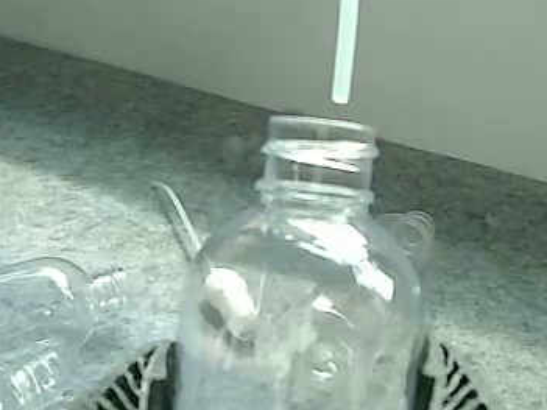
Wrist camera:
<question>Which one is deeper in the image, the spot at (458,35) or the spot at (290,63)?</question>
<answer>the spot at (290,63)</answer>
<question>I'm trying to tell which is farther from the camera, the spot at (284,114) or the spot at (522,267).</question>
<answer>the spot at (284,114)</answer>
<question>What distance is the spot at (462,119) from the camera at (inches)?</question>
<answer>roughly 18.1 inches</answer>
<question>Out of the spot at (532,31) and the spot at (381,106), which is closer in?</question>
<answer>the spot at (532,31)</answer>
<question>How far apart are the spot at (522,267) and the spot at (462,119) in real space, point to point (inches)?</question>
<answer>roughly 5.1 inches</answer>
